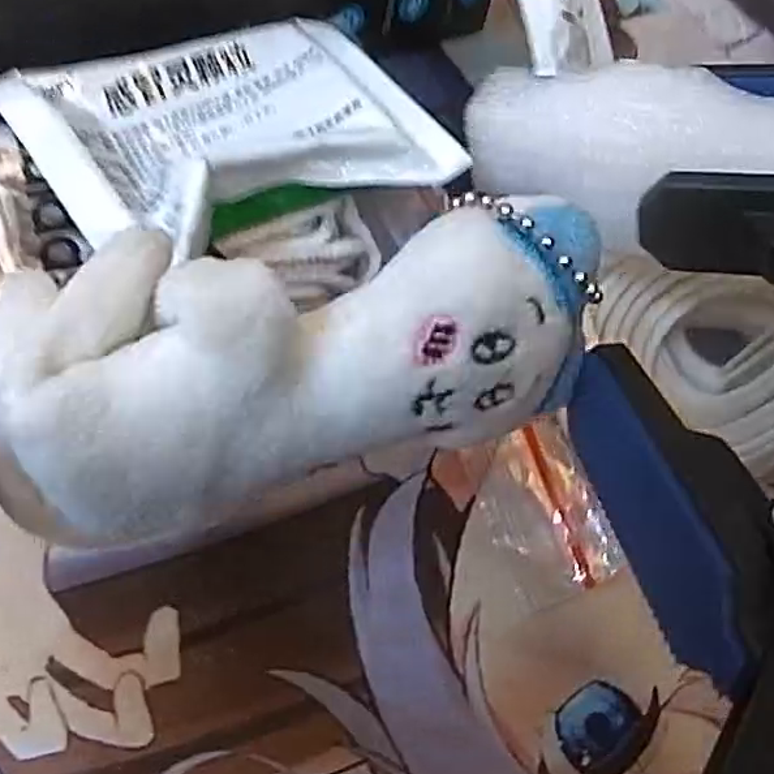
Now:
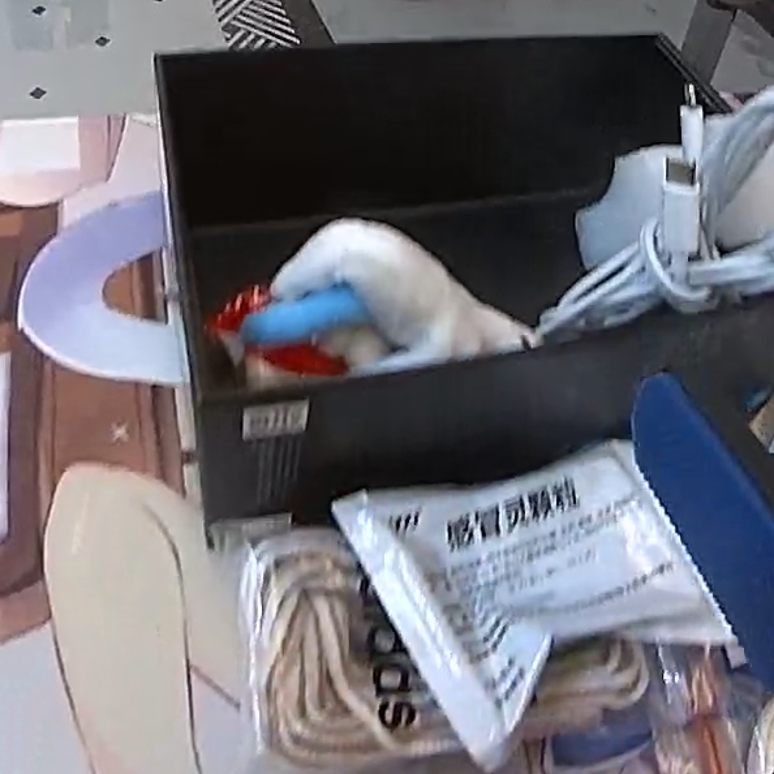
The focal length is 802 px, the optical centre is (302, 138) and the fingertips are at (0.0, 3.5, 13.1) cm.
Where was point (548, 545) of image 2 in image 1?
[221, 106]
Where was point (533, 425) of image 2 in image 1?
out of view
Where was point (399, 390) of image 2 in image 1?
out of view
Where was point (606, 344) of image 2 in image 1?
out of view
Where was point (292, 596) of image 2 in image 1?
out of view
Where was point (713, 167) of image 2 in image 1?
out of view
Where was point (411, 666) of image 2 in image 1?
[78, 235]
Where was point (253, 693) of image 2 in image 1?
out of view
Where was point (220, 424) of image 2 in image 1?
out of view
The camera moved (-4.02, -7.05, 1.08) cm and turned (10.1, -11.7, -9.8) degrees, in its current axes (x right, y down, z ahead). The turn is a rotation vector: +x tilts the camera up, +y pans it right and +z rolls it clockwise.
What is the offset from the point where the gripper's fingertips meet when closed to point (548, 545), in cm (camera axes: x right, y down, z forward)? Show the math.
In image 1: (221, 106)
Lens distortion: too large to triangulate
Depth ≈ 16.2 cm
Right of the camera ≈ 5.7 cm
Down from the camera ≈ 9.4 cm
From the fingertips = (right, down, depth) - fingertips = (5.7, 9.4, 16.2) - (0.0, 3.5, 13.1) = (5.7, 5.9, 3.1) cm
Between the fingers? no
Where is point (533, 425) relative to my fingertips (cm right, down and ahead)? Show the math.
In image 1: out of view, so can't triangulate
Depth ≈ 17.3 cm
Right of the camera ≈ 5.4 cm
Down from the camera ≈ 6.7 cm
From the fingertips = (right, down, depth) - fingertips = (5.4, 6.7, 17.3) - (0.0, 3.5, 13.1) = (5.4, 3.2, 4.2) cm
Between the fingers? no
